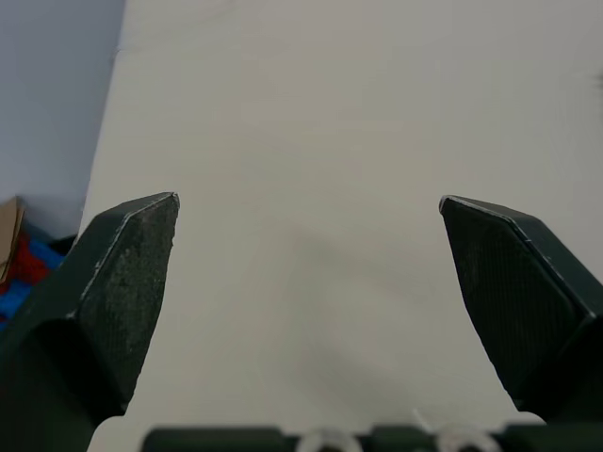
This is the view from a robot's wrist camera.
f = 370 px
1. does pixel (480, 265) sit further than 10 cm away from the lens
nope
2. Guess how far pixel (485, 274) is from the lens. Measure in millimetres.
about 78 mm
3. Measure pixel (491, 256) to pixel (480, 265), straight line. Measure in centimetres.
about 0.5 cm
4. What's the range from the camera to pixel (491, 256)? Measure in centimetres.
about 7.6 cm
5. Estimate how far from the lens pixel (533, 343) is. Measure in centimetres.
about 6.4 cm
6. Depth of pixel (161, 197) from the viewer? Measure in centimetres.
about 9.2 cm
